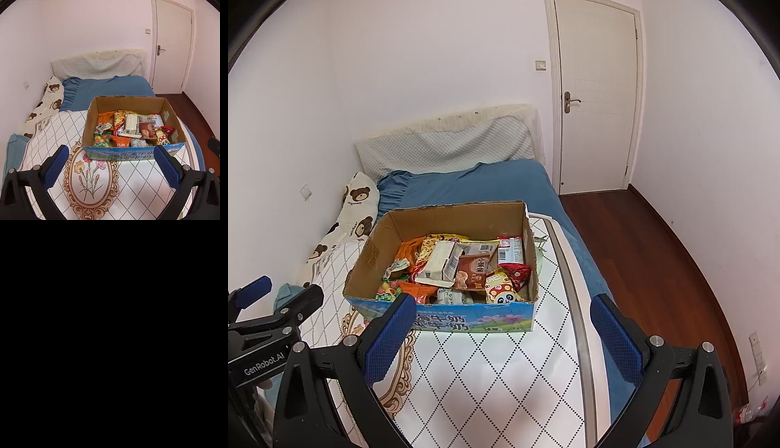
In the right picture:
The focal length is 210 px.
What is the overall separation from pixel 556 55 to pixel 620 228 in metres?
1.478

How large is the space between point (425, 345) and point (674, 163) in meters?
1.945

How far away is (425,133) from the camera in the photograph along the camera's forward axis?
1.414 metres

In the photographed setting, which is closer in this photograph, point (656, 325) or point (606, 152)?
point (656, 325)

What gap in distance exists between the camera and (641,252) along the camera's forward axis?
135.7 centimetres

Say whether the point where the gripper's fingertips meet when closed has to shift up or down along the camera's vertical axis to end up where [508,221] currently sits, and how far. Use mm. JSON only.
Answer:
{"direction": "up", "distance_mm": 61}

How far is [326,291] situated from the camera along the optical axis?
416mm

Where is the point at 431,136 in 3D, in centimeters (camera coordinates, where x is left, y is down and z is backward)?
(52.5, -71.9, -142.8)

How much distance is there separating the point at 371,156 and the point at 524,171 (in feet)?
4.068

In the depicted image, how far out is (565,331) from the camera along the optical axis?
12.78 inches

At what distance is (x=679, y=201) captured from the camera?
1.267m

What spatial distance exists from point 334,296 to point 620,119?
218.3 cm

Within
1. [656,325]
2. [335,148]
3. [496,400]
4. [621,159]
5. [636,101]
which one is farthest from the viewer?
[621,159]

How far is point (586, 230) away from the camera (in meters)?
1.604

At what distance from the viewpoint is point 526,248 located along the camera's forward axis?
427 mm

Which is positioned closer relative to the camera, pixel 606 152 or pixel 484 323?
pixel 484 323

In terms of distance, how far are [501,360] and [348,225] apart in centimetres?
127.4

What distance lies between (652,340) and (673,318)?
4.657 feet

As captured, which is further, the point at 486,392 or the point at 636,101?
the point at 636,101

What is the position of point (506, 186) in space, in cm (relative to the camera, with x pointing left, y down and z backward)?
(-3.1, -28.2, -131.7)

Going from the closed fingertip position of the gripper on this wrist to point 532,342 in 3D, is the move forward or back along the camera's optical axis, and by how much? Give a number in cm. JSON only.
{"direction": "forward", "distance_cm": 19.0}

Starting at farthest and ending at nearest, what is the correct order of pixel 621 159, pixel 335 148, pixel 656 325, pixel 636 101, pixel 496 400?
pixel 621 159 → pixel 636 101 → pixel 335 148 → pixel 656 325 → pixel 496 400

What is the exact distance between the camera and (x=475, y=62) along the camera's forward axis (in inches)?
45.50

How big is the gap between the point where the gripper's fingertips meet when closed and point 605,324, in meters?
0.065

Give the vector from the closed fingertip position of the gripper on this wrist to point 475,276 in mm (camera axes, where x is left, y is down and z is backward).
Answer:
(46, 40, -235)

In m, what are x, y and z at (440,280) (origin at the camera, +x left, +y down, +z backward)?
(0.111, 0.087, -0.371)

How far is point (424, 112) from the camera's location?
53.31 inches
